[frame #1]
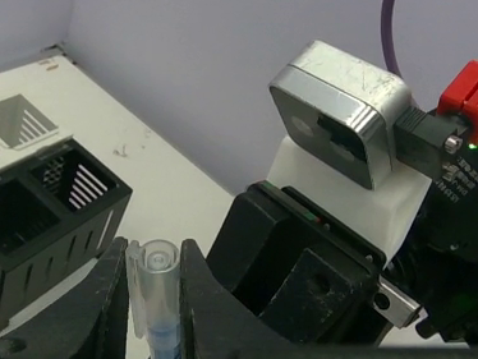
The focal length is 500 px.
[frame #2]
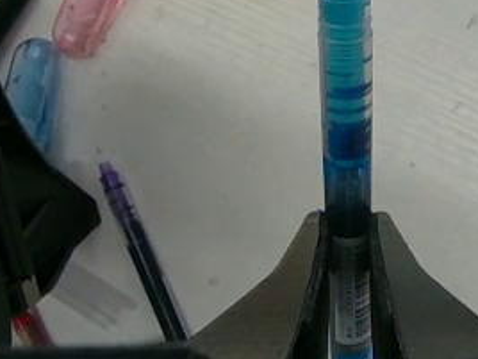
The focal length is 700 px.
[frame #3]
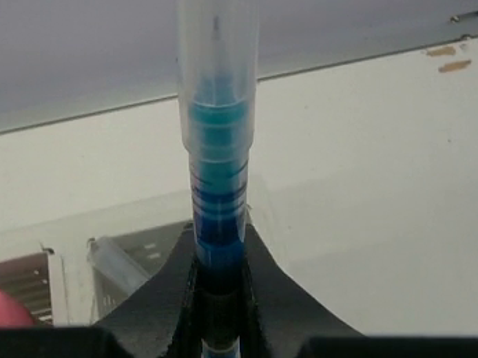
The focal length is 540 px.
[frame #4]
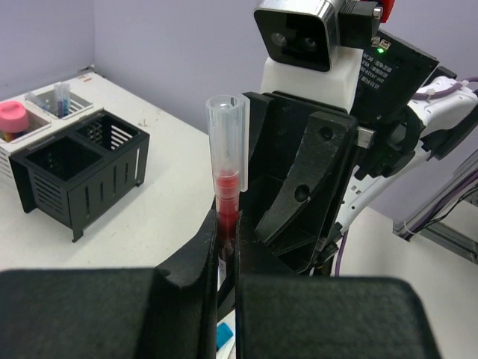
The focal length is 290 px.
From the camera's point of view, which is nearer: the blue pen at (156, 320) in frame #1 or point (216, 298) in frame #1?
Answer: Point (216, 298) in frame #1 is nearer the lens.
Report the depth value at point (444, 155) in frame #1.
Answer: It's 16 centimetres away.
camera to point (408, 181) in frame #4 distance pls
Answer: 72 centimetres or so.
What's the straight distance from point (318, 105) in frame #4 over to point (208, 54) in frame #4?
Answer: The distance is about 66 centimetres.
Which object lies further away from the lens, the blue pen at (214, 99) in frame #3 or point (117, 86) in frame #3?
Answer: I'd go with point (117, 86) in frame #3.
